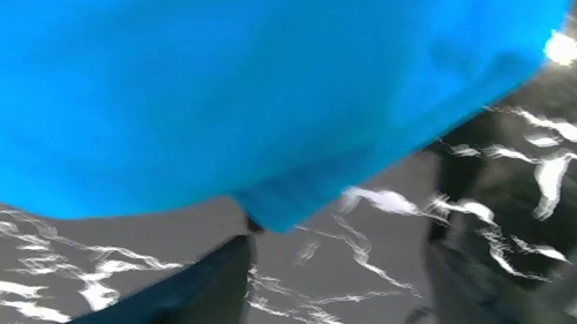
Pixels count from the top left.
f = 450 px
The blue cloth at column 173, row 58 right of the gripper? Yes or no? No.
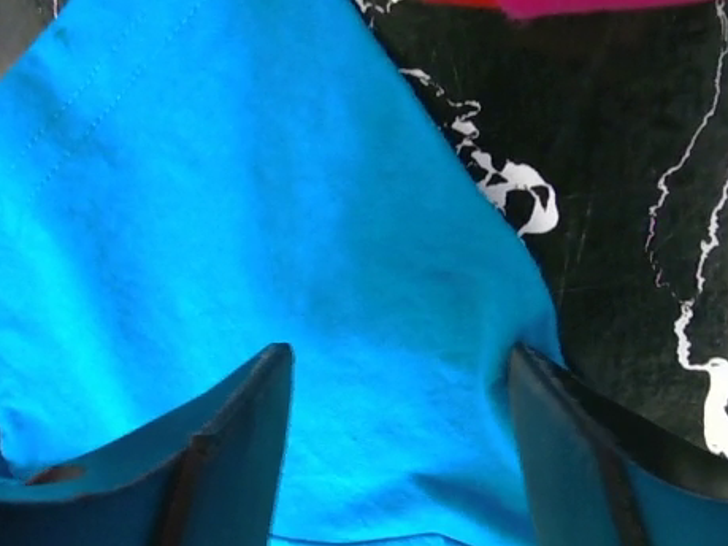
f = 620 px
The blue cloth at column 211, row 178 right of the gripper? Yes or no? No.
